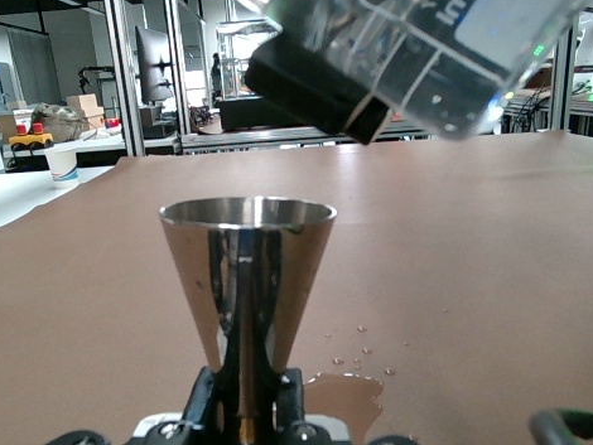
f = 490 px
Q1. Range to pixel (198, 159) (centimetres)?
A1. 129.5

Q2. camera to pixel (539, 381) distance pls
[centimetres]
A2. 29.3

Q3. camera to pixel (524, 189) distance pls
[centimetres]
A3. 74.3

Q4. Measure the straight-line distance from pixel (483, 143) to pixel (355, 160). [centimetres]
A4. 35.5

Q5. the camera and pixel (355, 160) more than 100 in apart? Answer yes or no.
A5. no

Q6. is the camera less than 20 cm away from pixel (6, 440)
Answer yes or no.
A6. no

